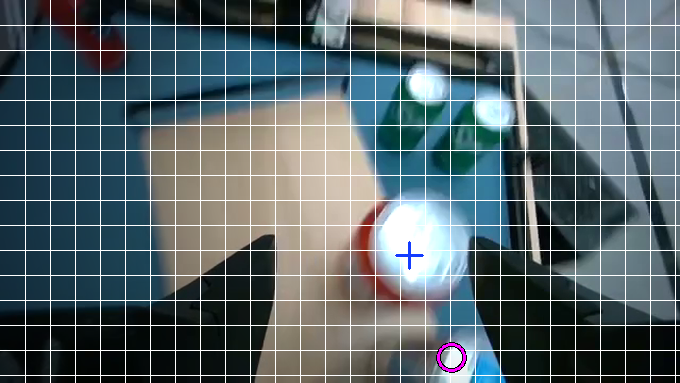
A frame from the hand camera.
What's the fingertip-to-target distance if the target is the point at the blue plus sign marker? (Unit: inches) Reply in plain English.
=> About 3.0 inches.
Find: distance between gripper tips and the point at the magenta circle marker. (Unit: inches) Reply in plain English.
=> That's about 3.1 inches.
